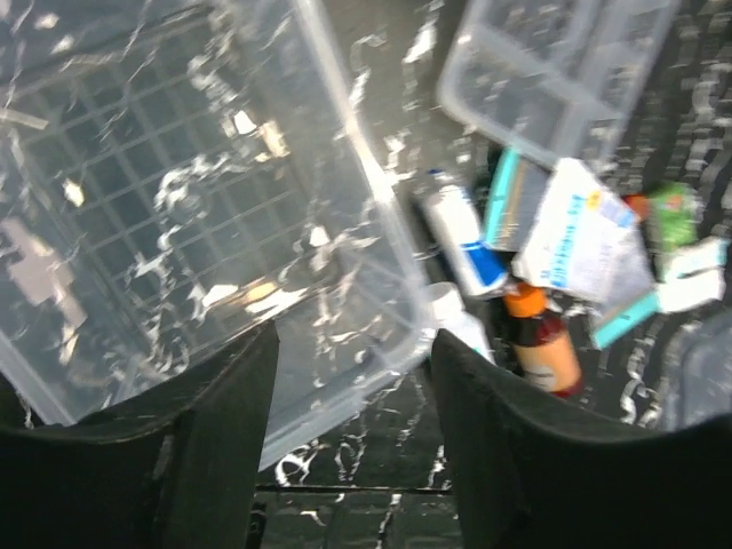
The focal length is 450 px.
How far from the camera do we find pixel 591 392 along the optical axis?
0.44 metres

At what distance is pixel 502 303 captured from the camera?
1.242ft

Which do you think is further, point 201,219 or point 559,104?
point 559,104

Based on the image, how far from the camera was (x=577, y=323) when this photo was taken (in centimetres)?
41.4

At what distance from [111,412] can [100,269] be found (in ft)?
0.75

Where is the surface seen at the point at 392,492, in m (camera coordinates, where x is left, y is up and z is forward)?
(-0.031, -0.188, 0.392)

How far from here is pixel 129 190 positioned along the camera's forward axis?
0.27 metres

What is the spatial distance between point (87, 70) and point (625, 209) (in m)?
0.39

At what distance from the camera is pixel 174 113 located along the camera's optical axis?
26.6 centimetres

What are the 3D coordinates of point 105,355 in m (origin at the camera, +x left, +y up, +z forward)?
(0.162, -0.050, 0.285)

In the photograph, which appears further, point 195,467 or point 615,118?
point 615,118

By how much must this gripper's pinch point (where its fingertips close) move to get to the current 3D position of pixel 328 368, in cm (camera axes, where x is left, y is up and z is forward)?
(2.0, -5.0, 19.1)

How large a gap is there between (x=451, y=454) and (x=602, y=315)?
35.8 cm

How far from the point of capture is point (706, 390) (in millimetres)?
506

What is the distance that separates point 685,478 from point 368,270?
0.971ft

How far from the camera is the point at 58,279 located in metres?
0.27

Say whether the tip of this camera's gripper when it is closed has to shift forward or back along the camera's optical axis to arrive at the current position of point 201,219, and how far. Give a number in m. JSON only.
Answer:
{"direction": "forward", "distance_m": 0.136}

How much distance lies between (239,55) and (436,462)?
0.35 metres

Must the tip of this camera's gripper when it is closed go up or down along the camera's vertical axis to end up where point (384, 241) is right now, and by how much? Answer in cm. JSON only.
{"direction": "up", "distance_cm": 4.5}

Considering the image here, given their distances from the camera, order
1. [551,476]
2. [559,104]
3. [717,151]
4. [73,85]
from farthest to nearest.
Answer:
[717,151] → [559,104] → [73,85] → [551,476]

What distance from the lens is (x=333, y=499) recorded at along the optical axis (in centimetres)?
37.2

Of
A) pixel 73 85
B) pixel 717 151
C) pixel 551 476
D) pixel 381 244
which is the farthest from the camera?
pixel 717 151

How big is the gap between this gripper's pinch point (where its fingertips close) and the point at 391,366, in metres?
0.07

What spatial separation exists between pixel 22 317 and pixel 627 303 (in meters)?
0.48

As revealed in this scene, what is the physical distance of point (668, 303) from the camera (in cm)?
43.8

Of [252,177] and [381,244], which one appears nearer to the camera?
[252,177]

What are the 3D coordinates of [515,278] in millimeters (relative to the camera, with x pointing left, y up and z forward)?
(-127, -1, 360)
